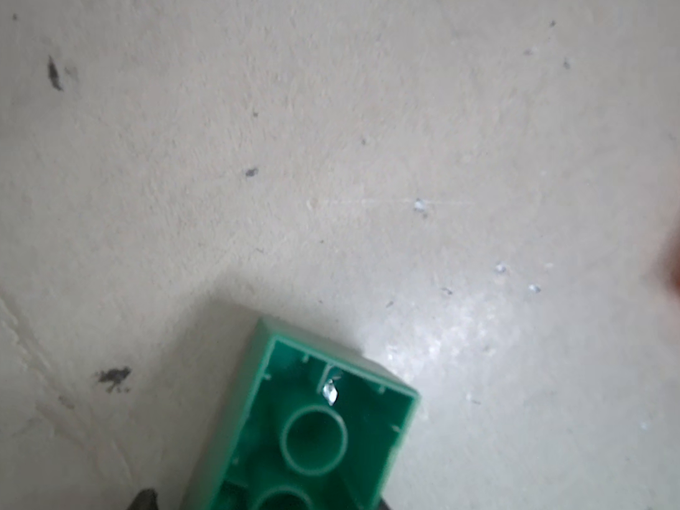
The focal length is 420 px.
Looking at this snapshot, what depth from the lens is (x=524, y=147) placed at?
11.7 cm

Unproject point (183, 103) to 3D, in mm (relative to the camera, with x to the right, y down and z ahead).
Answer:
(-36, -32, 91)

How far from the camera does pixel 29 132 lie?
82 millimetres

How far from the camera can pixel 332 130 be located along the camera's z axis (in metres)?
0.102

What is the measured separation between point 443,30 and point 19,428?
0.438 feet

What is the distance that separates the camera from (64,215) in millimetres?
84

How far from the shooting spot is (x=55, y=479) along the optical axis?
85 mm

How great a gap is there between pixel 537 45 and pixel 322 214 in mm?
67

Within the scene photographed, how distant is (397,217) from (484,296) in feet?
0.098

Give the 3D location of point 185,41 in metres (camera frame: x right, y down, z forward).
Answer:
(-0.036, -0.045, 0.091)

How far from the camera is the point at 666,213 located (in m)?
0.130

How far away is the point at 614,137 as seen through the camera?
0.125 meters

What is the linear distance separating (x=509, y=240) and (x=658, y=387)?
0.058 metres

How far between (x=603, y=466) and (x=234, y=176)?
0.122 meters

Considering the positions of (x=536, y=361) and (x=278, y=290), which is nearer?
(x=278, y=290)

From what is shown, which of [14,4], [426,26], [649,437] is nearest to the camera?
[14,4]

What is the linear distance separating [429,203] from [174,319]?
6.8 centimetres

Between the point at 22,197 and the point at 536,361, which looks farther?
the point at 536,361

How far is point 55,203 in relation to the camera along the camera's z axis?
8.3 cm

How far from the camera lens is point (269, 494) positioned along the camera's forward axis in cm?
7.6

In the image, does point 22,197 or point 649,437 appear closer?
point 22,197

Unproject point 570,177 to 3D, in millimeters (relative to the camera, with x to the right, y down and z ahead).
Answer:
(56, -18, 121)

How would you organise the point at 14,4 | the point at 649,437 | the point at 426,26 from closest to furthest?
1. the point at 14,4
2. the point at 426,26
3. the point at 649,437
